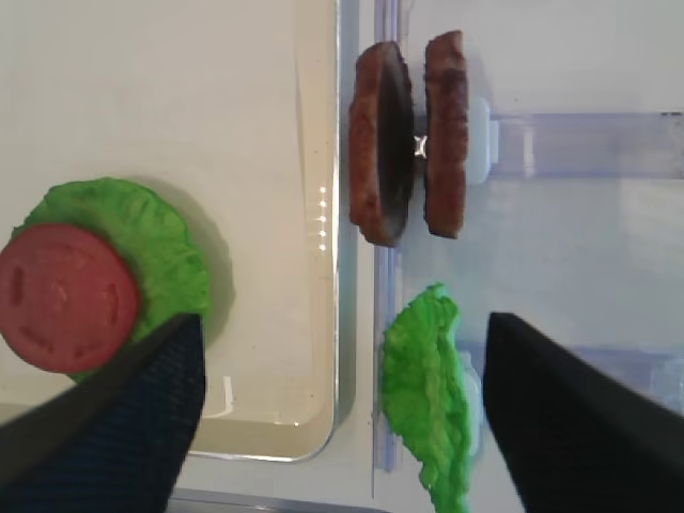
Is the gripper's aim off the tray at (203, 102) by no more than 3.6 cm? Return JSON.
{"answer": false}
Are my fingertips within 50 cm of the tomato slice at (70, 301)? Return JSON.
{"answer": true}
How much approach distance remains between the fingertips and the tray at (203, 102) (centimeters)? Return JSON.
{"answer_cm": 20.2}
